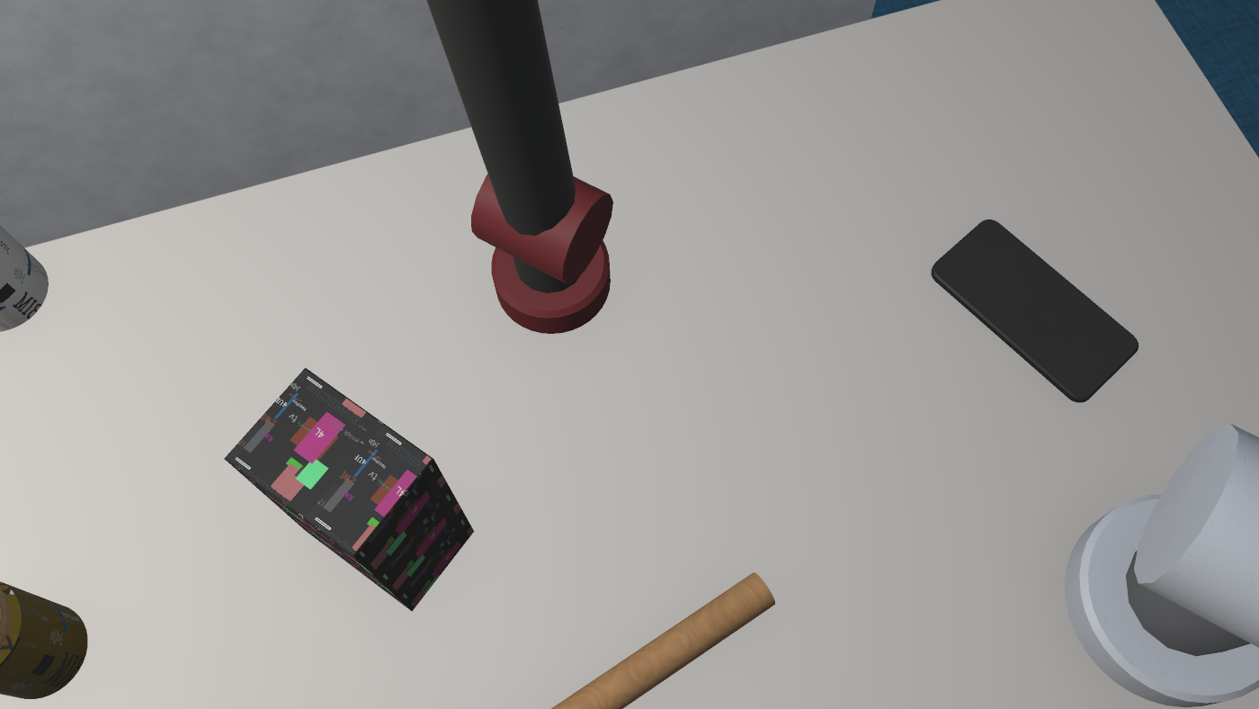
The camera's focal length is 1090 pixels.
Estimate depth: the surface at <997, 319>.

800 millimeters

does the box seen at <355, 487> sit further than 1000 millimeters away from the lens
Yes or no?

no

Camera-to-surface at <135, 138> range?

1274 millimeters

